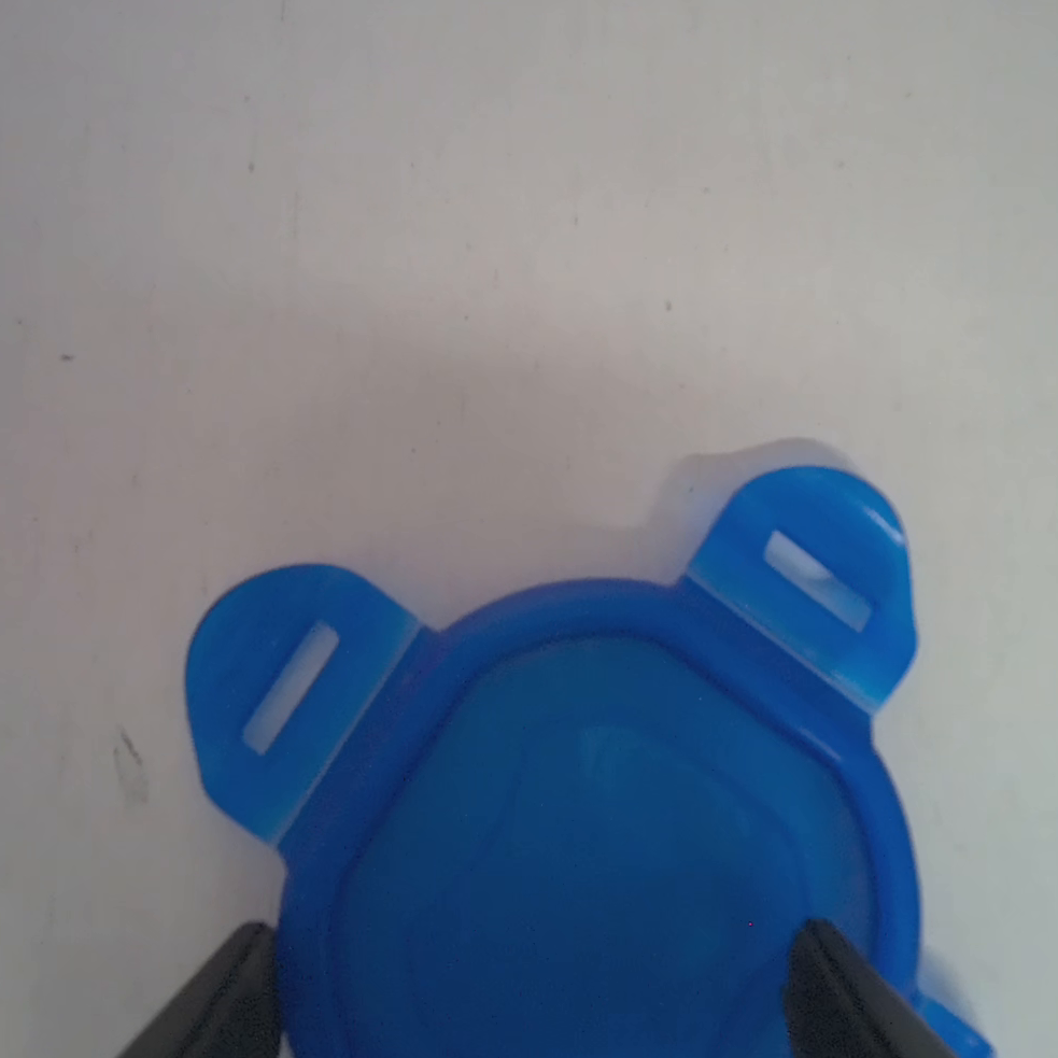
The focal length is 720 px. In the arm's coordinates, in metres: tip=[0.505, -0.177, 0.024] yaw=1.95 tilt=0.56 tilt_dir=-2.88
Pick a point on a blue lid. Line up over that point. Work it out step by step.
Blue lid: pixel (568, 795)
Spot straight below the gripper: (500, 945)
Offset right in the picture ~ 0.008 m
Offset up in the picture ~ 0.020 m
Picture right, in the arm's axes = (cos(yaw), sin(yaw)) = (cos(1.95), sin(1.95)) = (-0.370, 0.929)
Picture up, in the arm's axes = (-sin(yaw), cos(yaw)) = (-0.929, -0.370)
Move = offset right * picture right + offset up * picture up = 0.008 * (-0.370, 0.929) + 0.020 * (-0.929, -0.370) = (-0.022, 0.000) m
Target = tip + move = (0.505, -0.177) + (-0.022, 0.000) = (0.483, -0.177) m
Distance to move = sqrt((-0.022)**2 + 0.000**2) = 0.022 m
Already lined up (within 0.02 m)? 0.022 >= 0.02, so no
